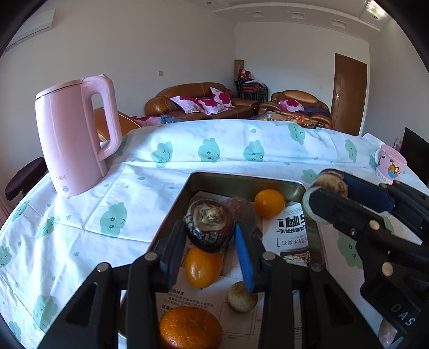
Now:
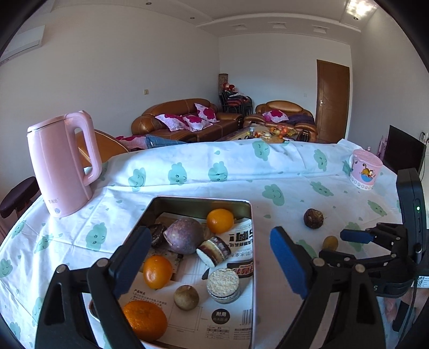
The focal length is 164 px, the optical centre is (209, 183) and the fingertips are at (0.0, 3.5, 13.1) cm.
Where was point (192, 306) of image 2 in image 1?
[251, 308]
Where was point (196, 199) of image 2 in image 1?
[243, 177]
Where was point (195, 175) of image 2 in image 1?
[229, 153]
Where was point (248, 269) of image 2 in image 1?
[305, 259]
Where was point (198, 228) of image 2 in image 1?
[252, 211]
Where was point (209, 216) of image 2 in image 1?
[257, 197]
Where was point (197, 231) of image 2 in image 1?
[251, 215]
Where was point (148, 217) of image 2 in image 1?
[183, 196]
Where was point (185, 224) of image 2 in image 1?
[240, 205]
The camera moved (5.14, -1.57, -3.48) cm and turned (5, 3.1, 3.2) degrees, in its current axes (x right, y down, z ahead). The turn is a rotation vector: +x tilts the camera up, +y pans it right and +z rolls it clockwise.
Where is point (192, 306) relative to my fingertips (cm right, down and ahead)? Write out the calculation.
In image 1: (251, 308)
Lens distortion: too large to triangulate
Depth by eye: about 12.8 cm
Right of the camera: about -1.8 cm
Down from the camera: about 12.2 cm
From the fingertips = (right, down, depth) - fingertips = (-1.8, 12.2, 12.8) - (0.0, 3.5, 13.1) = (-1.8, 8.7, -0.3) cm
Between the fingers? no
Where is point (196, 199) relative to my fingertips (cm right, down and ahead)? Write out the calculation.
In image 1: (243, 177)
Lens distortion: small
Without the rotation = (243, 177) rotated by (-5, -3.1, -3.2) degrees = (234, 190)
Disparity in x = 234 - 196 = 38 px
Pixels from centre = 234 - 209 = 25 px
Depth = (focal length * move right - pixels from centre * move ahead) / disparity = (164 * 5.14 - 25 * (-3.48)) / 38 = (842.96 - (-87)) / 38 = 929.96 / 38 = 24.5 cm
Right of the camera: about -2.1 cm
Down from the camera: about 2.4 cm
From the fingertips = (right, down, depth) - fingertips = (-2.1, 2.4, 24.5) - (0.0, 3.5, 13.1) = (-2.1, -1.1, 11.4) cm
Between the fingers? no
